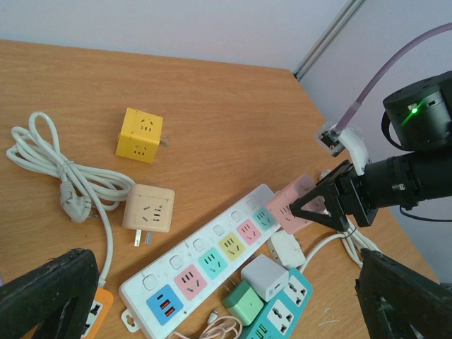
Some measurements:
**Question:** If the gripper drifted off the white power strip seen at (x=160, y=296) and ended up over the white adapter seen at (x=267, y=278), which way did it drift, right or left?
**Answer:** Right.

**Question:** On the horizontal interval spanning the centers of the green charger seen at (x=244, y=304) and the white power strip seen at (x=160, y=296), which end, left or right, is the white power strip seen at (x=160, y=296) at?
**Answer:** Left.

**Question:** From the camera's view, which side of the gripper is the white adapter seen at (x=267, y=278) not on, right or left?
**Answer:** Left.

